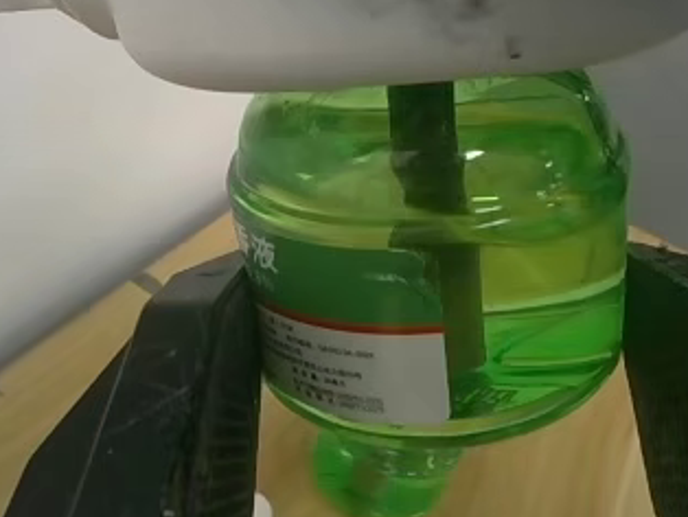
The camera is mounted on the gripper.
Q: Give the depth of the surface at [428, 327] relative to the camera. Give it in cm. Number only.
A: 7.7
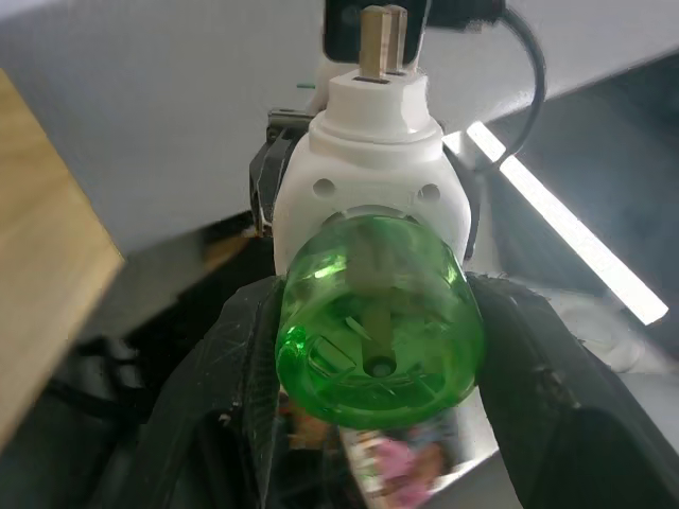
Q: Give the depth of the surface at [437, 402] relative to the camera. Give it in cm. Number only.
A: 8.2
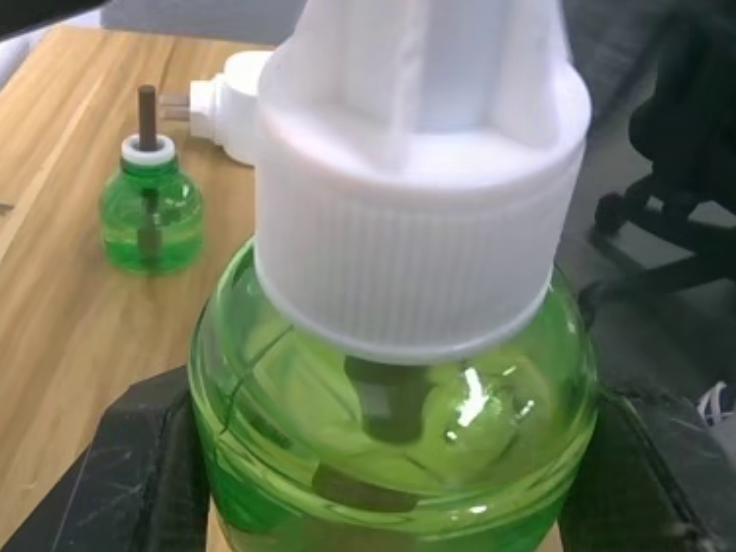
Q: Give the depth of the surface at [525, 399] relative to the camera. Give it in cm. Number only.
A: 7.2
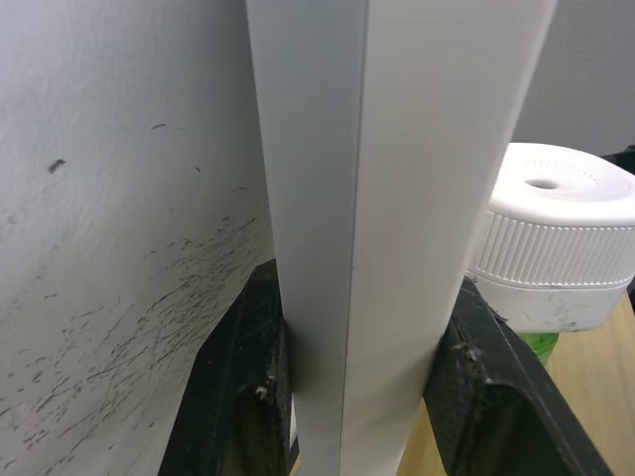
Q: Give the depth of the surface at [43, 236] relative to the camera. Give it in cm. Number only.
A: 6.7
